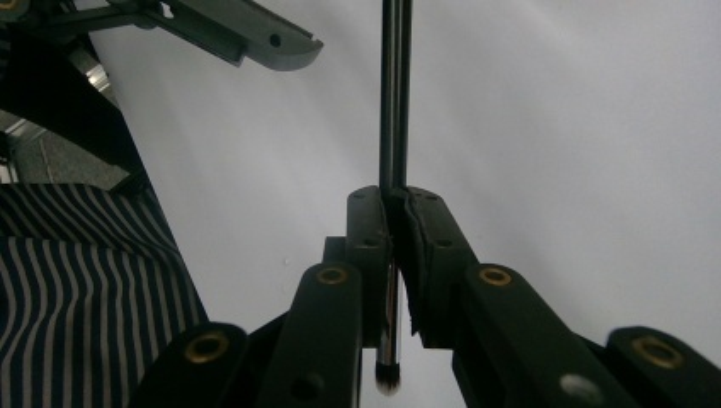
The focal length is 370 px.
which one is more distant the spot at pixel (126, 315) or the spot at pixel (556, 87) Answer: The spot at pixel (126, 315) sits farther back.
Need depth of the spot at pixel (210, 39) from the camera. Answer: The spot at pixel (210, 39) sits about 3.9 in away.
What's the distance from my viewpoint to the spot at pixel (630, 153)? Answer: About 6.9 in from the camera.
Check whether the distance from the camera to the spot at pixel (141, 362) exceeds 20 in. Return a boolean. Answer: false
